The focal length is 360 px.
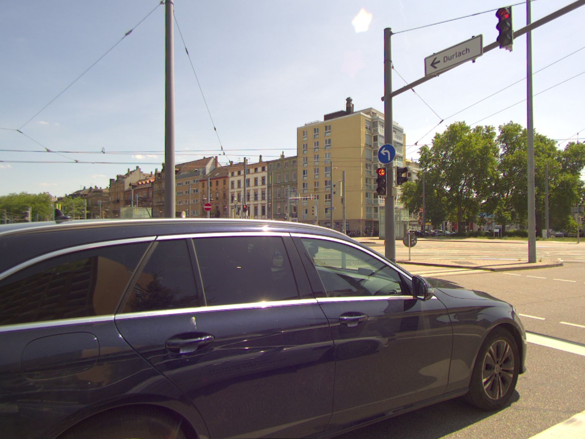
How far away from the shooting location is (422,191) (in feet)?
225

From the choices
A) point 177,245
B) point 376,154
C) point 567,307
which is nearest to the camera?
point 177,245

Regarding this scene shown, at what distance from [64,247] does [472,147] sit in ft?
214

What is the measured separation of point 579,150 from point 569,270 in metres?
70.7

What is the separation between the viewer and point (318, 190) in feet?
245

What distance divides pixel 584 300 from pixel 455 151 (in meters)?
58.9

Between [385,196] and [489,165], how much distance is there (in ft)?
62.0

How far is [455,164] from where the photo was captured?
62447 millimetres

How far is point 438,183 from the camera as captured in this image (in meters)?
64.7

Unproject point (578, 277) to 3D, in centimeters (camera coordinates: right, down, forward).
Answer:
(832, 162, 1088)

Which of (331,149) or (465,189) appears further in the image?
(331,149)

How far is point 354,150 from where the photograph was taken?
6947cm

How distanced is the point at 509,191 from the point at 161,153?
7065 cm

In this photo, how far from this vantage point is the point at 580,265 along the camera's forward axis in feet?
45.1

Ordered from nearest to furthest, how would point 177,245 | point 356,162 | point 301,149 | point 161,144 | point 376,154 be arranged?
point 177,245
point 161,144
point 376,154
point 356,162
point 301,149

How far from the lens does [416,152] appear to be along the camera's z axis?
72024 millimetres

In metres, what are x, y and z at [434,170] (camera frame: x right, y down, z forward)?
(25.00, -8.23, 64.88)

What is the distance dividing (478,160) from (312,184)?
101ft

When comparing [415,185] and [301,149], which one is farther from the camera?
[301,149]

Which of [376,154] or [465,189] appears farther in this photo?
[465,189]

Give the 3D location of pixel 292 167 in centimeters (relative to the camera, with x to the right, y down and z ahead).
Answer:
(-7, -1109, 7959)

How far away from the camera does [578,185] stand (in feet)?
216

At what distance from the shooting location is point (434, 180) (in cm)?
6515
